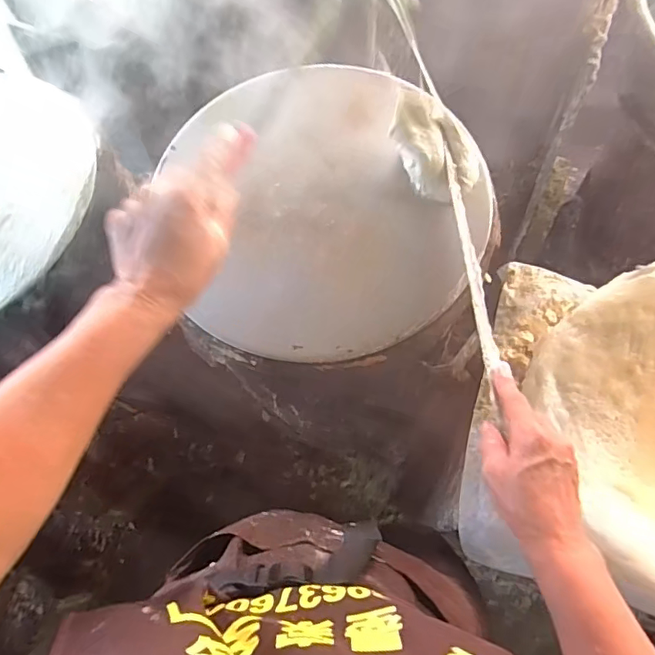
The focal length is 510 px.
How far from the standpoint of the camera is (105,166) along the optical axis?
24.99 inches

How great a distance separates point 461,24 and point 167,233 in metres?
0.79

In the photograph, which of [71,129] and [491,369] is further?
[71,129]

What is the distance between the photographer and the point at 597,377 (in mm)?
570

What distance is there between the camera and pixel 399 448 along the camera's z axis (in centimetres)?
103.9

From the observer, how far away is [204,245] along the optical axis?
1.146 feet

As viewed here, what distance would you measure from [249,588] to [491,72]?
3.071ft

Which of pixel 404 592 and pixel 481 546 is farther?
pixel 481 546

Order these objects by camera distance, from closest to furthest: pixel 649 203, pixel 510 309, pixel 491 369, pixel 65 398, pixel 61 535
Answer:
1. pixel 65 398
2. pixel 491 369
3. pixel 510 309
4. pixel 649 203
5. pixel 61 535

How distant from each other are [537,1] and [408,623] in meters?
0.95

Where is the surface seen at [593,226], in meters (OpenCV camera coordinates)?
(0.683, -0.260, 1.306)

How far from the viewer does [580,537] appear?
1.198 feet

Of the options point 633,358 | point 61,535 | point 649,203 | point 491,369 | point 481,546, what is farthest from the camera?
point 61,535

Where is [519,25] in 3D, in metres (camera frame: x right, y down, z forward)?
(0.329, -0.518, 0.872)

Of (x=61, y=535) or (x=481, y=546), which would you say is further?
(x=61, y=535)

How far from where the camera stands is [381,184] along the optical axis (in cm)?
56.1

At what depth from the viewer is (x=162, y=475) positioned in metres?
1.34

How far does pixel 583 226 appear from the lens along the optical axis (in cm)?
132.6

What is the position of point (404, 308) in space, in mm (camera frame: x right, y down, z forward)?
(78, -19, 516)

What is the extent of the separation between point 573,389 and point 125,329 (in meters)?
0.48

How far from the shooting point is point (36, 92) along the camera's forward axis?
0.63m

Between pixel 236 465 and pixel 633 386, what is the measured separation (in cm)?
102.3

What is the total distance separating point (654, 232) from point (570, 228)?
0.20 metres
